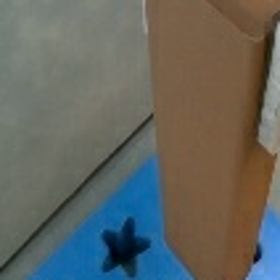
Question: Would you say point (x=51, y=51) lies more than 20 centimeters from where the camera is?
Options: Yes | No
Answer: Yes

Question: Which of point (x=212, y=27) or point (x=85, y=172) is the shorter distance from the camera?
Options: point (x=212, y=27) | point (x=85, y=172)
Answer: point (x=212, y=27)

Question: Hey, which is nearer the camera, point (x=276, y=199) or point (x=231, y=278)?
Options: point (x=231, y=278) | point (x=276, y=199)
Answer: point (x=231, y=278)

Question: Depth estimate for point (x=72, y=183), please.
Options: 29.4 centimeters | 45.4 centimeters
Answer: 45.4 centimeters

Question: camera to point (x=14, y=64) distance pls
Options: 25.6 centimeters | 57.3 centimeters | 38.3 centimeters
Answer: 38.3 centimeters

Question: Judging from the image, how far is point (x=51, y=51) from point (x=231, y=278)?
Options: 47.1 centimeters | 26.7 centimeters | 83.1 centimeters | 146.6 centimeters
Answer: 26.7 centimeters

